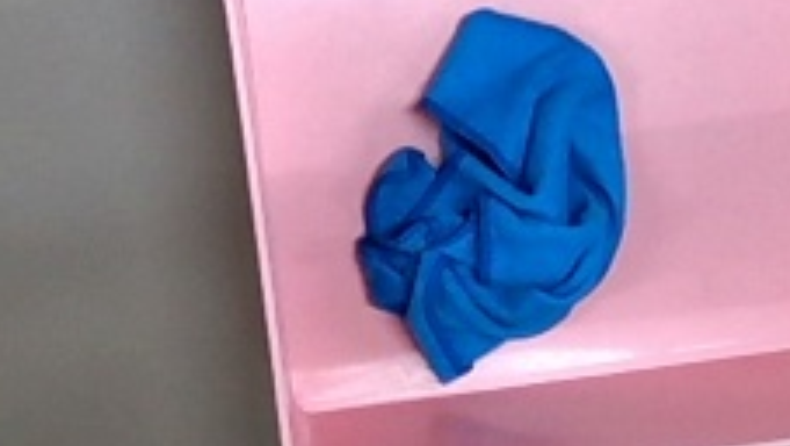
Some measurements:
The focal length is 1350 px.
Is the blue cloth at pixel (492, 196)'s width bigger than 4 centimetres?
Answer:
yes
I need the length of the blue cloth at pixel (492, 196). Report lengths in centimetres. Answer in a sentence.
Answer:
The true length of the blue cloth at pixel (492, 196), not its pixel size, is 15.8 centimetres.
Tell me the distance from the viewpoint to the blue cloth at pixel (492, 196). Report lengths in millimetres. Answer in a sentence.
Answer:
The blue cloth at pixel (492, 196) appears at a camera distance of 594 millimetres.
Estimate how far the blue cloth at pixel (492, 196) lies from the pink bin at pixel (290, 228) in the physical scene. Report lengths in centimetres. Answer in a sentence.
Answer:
From the pink bin at pixel (290, 228) to the blue cloth at pixel (492, 196) it is 9.8 centimetres.
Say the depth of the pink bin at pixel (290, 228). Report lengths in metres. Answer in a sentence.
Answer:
From the viewpoint of this photo, the pink bin at pixel (290, 228) is 0.639 metres away.
